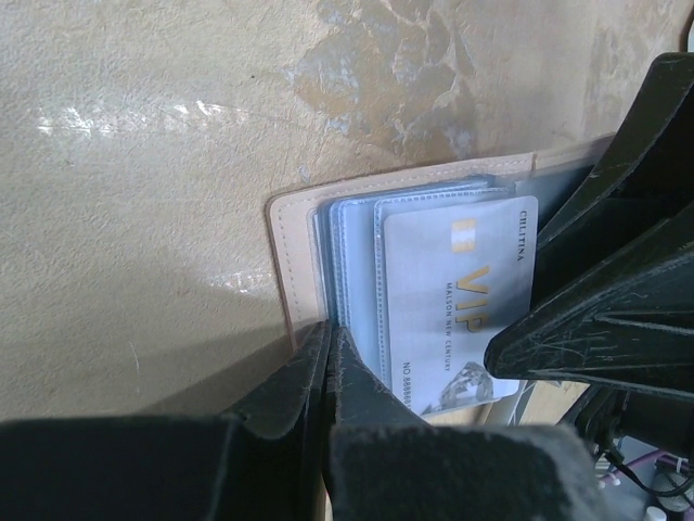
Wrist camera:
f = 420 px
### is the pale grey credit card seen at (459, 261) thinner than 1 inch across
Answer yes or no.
No

